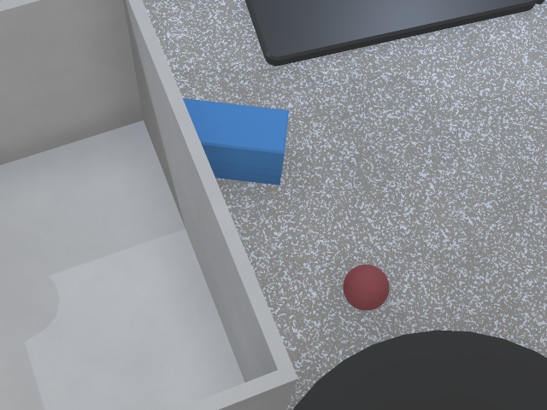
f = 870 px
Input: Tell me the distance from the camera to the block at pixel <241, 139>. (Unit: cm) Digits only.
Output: 59.5
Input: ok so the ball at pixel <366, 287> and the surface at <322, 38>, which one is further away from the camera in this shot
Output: surface at <322, 38>
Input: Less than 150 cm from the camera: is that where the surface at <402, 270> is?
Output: yes
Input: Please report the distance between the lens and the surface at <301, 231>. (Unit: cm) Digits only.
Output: 62.8
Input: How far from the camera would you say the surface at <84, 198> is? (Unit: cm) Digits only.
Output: 62.5
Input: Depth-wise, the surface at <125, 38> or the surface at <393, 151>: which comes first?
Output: surface at <125, 38>
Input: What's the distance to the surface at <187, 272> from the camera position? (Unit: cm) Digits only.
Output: 60.7
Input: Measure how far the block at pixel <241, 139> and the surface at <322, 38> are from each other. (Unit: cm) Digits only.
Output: 13.6
